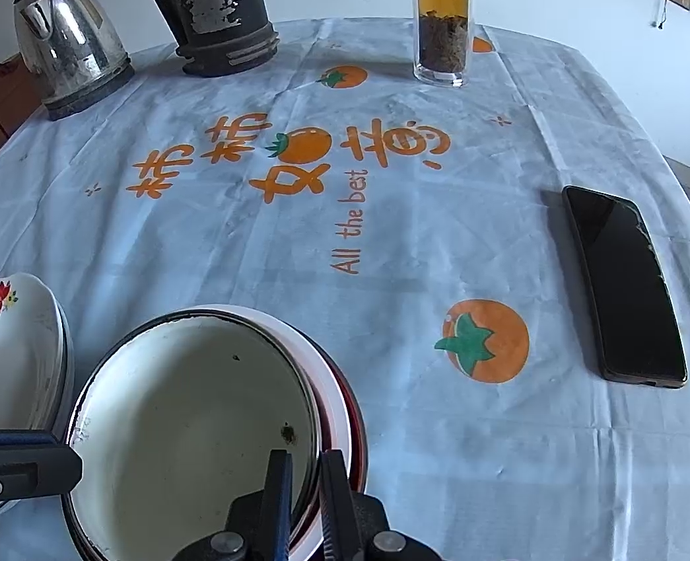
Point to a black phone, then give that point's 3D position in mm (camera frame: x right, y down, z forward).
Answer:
(623, 283), at (194, -8, 234)

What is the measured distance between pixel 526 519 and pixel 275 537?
0.15 m

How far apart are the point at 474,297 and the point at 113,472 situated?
21.6cm

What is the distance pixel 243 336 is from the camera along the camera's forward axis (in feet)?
0.52

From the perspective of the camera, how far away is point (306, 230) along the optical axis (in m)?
0.28

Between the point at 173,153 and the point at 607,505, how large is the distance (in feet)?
1.44

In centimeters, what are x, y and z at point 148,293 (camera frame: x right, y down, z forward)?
(-13.4, 0.5, 25.6)

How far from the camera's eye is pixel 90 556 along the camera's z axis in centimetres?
10.3

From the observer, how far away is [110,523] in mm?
122

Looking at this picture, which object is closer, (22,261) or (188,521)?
(188,521)

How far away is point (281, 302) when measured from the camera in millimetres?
243

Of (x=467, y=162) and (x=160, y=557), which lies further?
(x=467, y=162)

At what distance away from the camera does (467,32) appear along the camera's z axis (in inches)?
14.48

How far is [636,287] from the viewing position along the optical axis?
23.2cm

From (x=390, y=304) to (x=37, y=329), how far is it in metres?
0.23

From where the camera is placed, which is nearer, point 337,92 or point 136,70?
point 337,92

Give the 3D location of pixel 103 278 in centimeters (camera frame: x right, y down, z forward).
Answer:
(-18.1, -0.8, 26.8)

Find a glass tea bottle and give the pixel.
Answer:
(442, 2)

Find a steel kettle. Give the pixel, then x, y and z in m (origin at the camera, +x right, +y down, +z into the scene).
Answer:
(69, 48), at (-0.389, -0.379, 0.435)

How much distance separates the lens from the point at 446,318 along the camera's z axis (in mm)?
231
